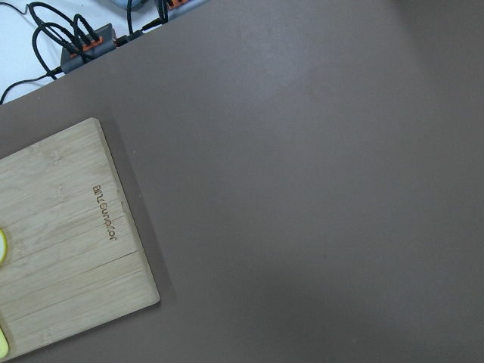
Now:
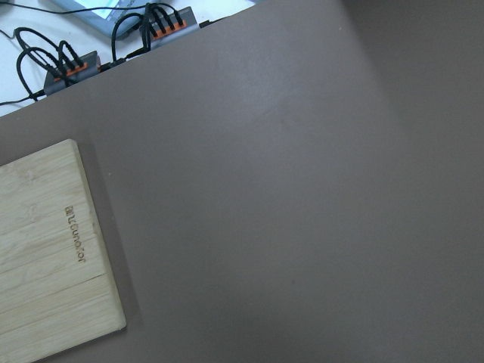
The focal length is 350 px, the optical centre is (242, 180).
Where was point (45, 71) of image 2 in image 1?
[61, 47]
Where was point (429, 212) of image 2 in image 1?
[464, 183]
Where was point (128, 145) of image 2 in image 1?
[151, 122]
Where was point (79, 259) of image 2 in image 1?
[110, 237]
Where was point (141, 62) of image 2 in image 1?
[159, 34]
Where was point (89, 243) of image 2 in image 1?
[119, 221]
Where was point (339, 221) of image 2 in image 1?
[370, 194]
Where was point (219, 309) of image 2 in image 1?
[250, 283]
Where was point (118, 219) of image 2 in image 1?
[145, 197]
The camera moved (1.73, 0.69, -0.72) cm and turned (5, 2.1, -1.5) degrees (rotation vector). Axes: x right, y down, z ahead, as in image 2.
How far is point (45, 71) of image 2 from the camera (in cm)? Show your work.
Same point in image 1: (61, 47)
Lens distortion: small
Corrected for the turn = (61, 47) rotated by (-5, -2.1, 1.5) degrees = (53, 74)
Disparity in x = 53 - 45 = 8 px, too small to triangulate
Estimated depth: about 59.6 cm
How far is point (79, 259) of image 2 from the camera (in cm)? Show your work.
Same point in image 1: (110, 237)
Lens distortion: small
Corrected for the turn = (110, 237) rotated by (-5, -2.1, 1.5) degrees = (91, 266)
Disparity in x = 91 - 79 = 12 px
Pixels from centre = 91 - 242 = -151 px
Depth = (focal length * move right - pixels from centre * move ahead) / disparity = (350 * 1.73 - (-151) * (-0.72)) / 12 = (605.5 - 108.72) / 12 = 496.78 / 12 = 41.4 cm
